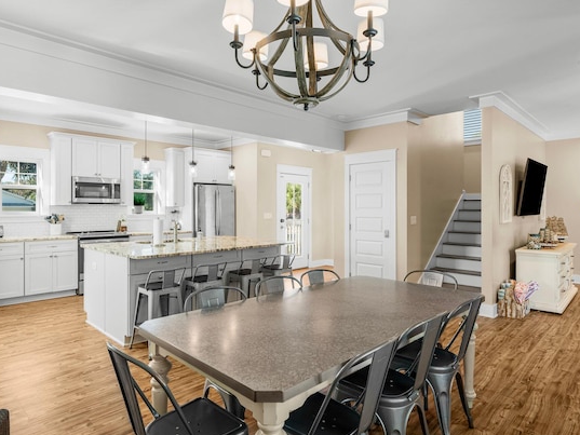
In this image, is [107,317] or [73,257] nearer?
[107,317]

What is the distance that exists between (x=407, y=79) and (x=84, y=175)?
16.3 feet

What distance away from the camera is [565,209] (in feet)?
23.5

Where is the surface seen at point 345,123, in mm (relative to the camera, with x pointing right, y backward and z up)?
(857, -6062, 1468)

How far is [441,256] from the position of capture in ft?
20.6

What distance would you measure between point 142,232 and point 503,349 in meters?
5.69

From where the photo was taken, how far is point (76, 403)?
8.57 feet

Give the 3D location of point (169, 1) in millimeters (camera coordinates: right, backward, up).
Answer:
(-820, -2595, 1460)

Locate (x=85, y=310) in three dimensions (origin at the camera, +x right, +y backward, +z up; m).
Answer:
(-2.40, -4.44, -1.09)

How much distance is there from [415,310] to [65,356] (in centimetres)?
307

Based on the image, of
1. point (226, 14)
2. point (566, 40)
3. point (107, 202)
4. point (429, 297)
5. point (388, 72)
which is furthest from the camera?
point (107, 202)

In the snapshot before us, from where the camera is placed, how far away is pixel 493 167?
15.9 feet

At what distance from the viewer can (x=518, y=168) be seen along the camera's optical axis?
5.79 meters

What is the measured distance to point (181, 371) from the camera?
3.16 m

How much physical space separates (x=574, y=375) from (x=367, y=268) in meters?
2.96

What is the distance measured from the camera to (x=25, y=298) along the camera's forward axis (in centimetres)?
536

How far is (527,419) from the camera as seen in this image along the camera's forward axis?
2547 mm

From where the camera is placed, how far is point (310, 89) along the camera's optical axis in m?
2.06

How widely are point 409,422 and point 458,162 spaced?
217 inches

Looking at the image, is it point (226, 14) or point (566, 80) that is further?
point (566, 80)

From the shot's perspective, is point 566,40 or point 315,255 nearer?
point 566,40

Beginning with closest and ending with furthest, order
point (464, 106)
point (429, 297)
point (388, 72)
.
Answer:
point (429, 297), point (388, 72), point (464, 106)

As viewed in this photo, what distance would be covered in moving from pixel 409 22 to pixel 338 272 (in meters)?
4.16
